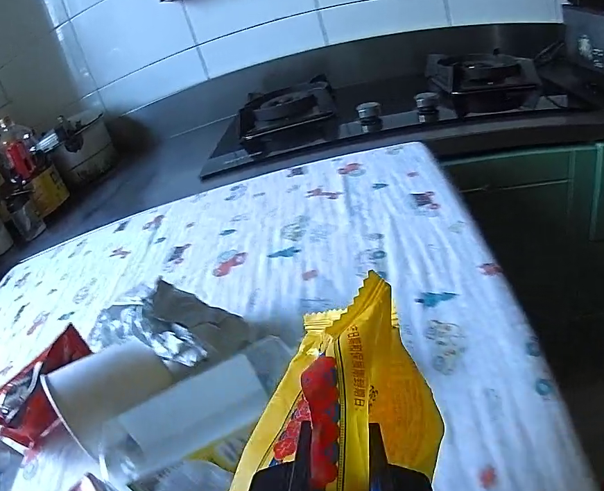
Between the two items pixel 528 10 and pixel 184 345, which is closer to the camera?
pixel 184 345

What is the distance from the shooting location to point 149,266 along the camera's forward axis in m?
0.496

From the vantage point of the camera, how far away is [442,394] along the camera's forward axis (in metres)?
0.239

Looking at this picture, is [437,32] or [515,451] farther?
[437,32]

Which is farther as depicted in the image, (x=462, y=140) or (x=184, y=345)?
(x=462, y=140)

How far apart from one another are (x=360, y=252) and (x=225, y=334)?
0.160 metres

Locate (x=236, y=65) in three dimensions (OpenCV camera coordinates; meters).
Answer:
(-0.181, -0.492, 1.079)

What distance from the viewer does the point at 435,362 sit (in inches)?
10.26

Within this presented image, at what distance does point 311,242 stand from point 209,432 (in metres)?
0.236

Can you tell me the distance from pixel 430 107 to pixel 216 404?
66.0 cm

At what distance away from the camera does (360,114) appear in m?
0.745

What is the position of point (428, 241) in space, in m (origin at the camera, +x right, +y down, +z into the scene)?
(0.114, -0.006, 0.377)

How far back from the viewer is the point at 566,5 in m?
0.695

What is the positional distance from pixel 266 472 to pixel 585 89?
0.970 m

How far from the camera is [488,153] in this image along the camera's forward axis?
2.116ft

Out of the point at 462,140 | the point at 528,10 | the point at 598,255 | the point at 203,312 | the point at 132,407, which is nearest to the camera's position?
the point at 132,407

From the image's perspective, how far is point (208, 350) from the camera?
0.262m

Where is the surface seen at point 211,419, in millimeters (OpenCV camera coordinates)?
(-58, 106, 245)

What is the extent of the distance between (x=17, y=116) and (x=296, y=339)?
132.0cm

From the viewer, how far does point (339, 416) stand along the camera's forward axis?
0.327ft

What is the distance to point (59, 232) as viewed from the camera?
0.806 m

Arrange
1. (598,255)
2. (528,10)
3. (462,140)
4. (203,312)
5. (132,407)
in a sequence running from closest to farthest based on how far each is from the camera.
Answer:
(132,407) → (203,312) → (462,140) → (598,255) → (528,10)

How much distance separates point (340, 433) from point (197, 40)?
3.804 ft
